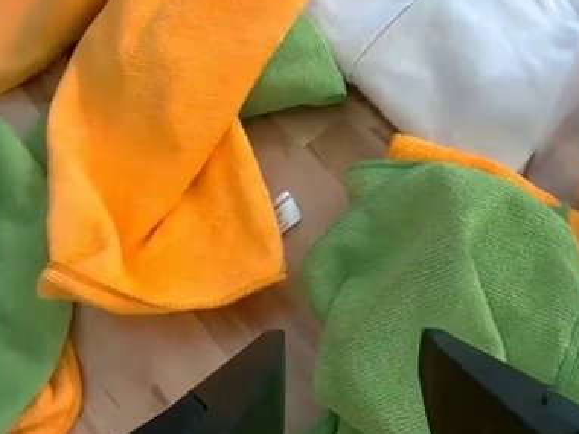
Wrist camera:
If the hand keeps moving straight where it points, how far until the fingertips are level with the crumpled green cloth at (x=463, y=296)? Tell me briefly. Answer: Something like 113 mm.
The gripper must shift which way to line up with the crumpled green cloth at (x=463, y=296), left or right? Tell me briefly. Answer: Right, judging by the image.
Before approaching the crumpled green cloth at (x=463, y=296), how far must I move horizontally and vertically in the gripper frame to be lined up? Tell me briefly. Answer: Move 59 mm to the right and 37 mm down.
